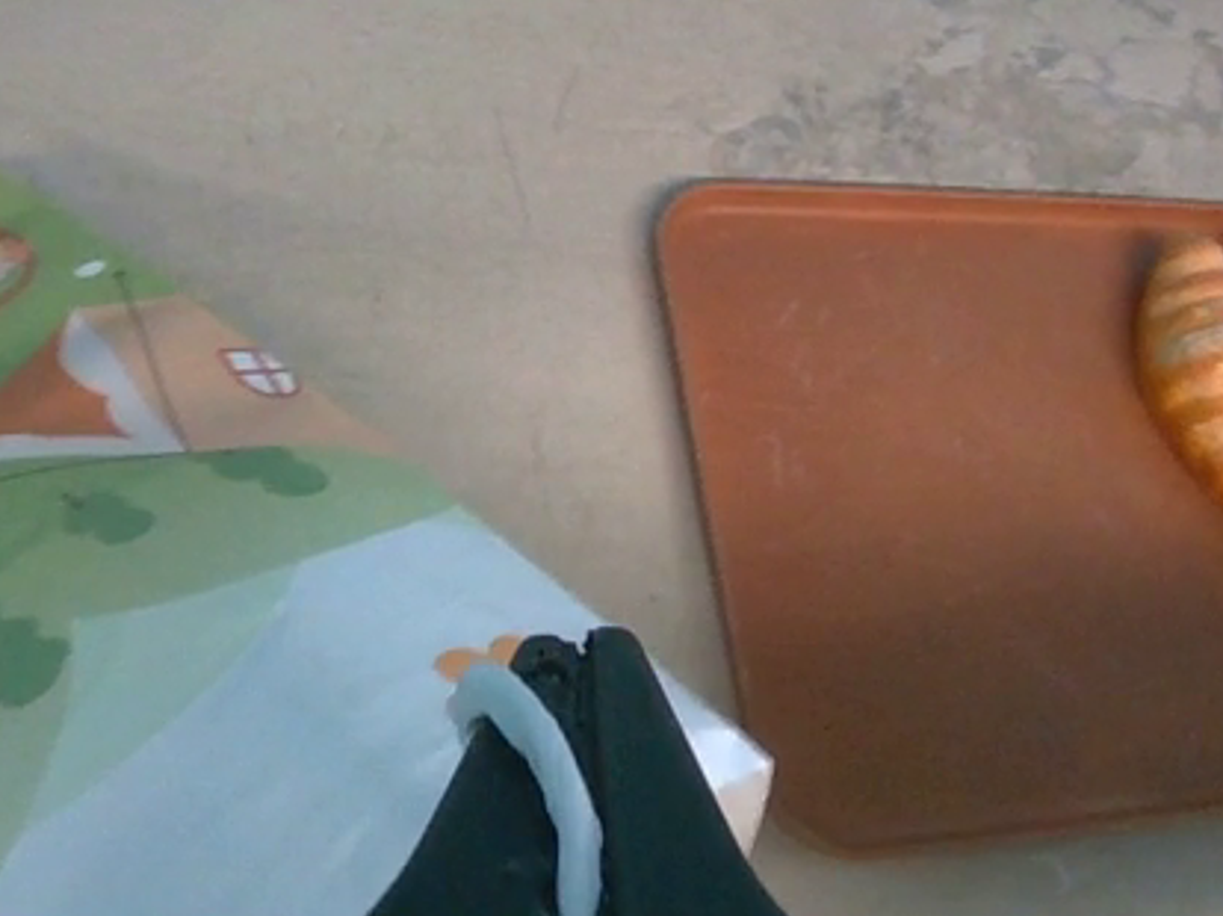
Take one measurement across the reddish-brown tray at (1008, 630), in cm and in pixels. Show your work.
Real size ≈ 27.4 cm
Edges: (1019, 197), (1112, 822)
Apparent size = sqrt((1112 - 1019)^2 + (822 - 197)^2) = 632 px
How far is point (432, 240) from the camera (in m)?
0.468
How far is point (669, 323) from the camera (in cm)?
47.2
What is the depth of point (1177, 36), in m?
0.663
